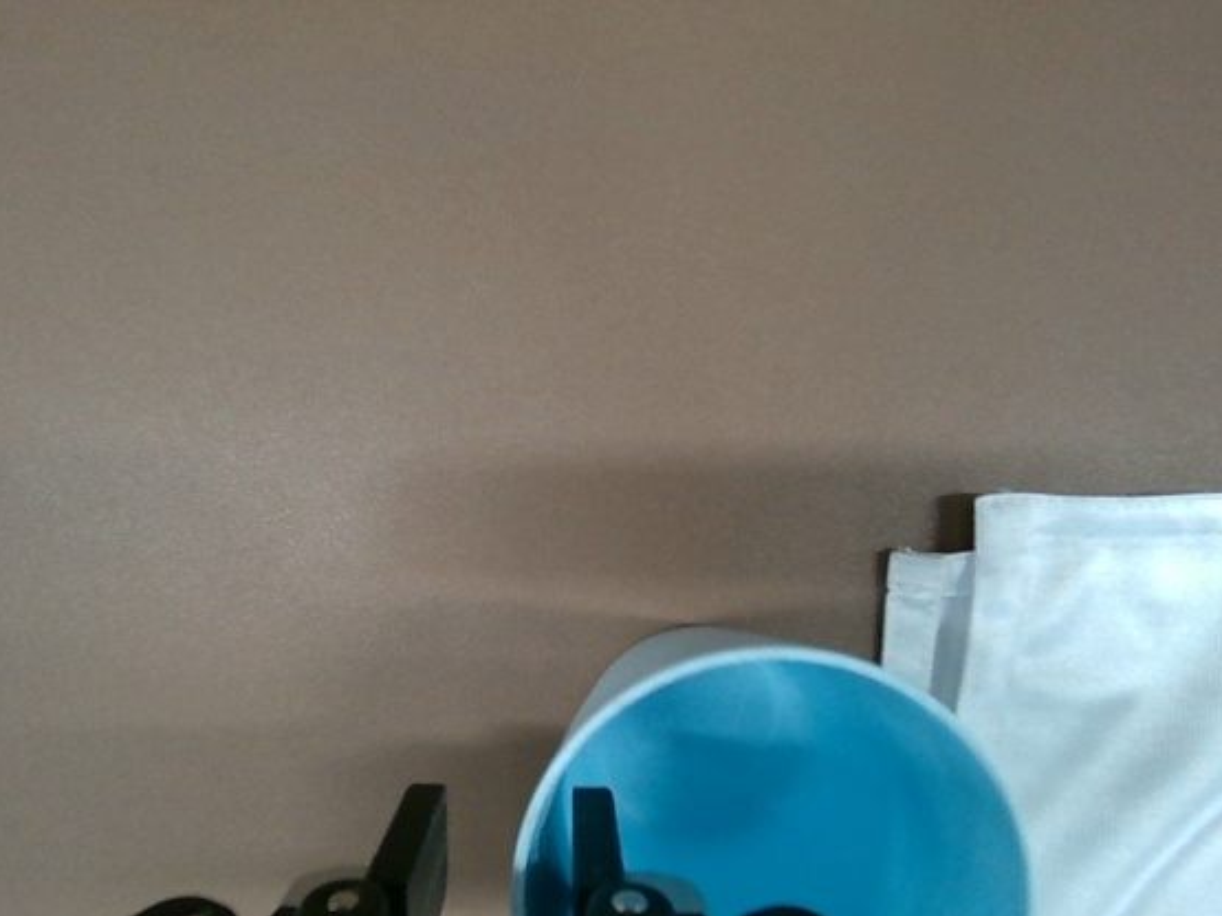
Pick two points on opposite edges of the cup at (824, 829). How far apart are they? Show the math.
Physical span ≈ 8.3 cm
Edges: (522, 829), (1016, 829)
Apparent span = 1016 - 522 = 494 px
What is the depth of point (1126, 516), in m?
0.20
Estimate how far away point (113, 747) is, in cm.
20.7
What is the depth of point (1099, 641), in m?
0.20
